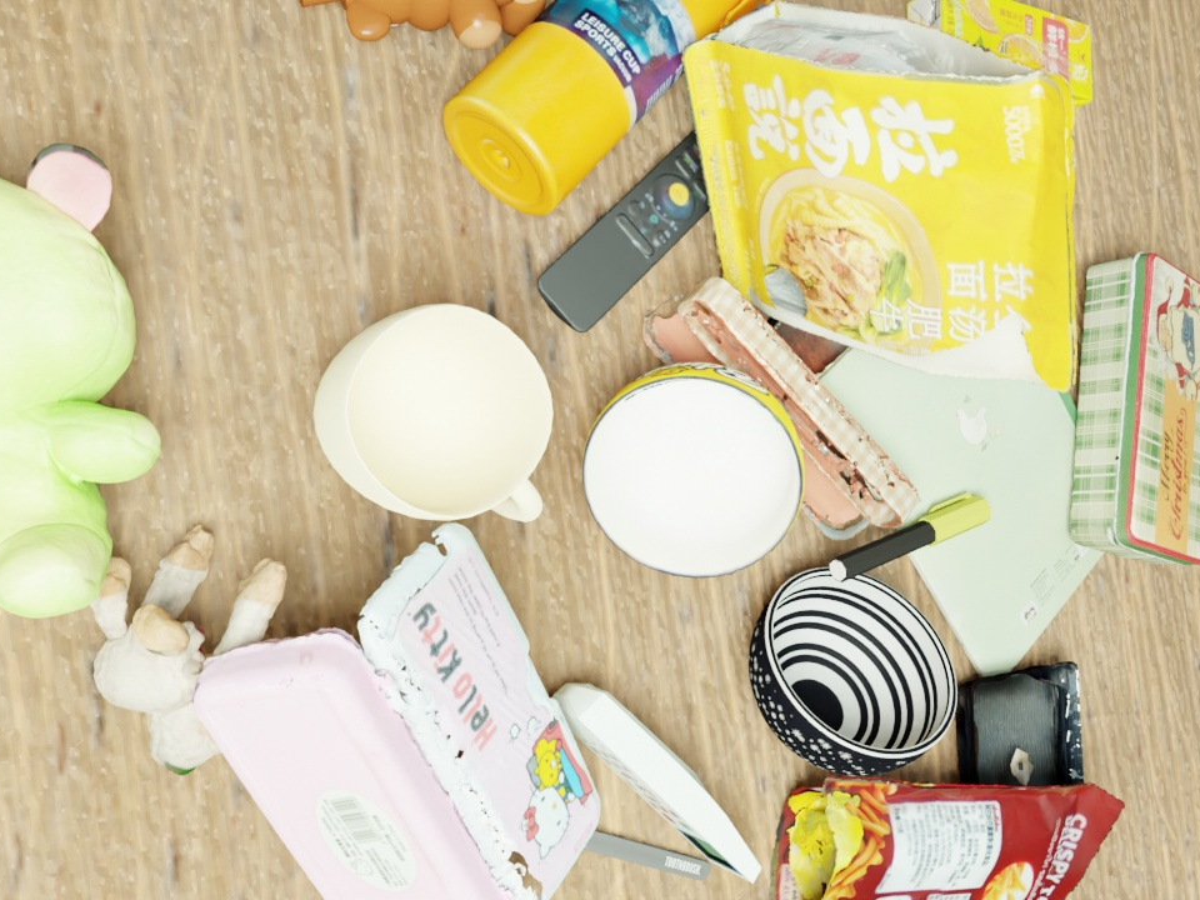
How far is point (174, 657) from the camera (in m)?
0.474
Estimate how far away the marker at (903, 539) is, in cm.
69.2
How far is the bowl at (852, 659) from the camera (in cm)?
65.9
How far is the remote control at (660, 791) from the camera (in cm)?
61.9
